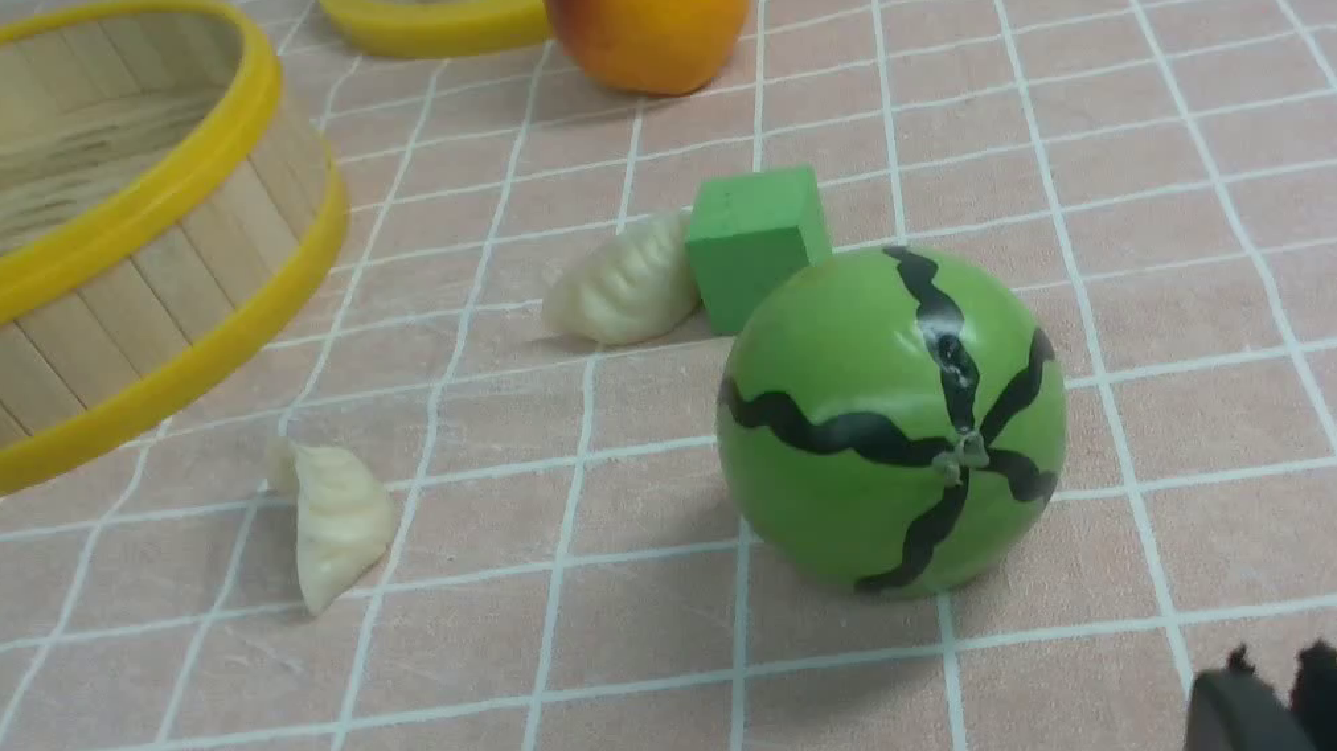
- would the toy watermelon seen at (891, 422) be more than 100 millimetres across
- Nope.
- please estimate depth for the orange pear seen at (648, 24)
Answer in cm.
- 45.6 centimetres.
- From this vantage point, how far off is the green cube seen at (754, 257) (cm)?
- 35.5 centimetres.
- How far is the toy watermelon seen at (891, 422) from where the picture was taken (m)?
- 0.233 metres.
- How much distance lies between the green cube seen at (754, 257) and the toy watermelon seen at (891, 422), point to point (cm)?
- 13.7 centimetres.
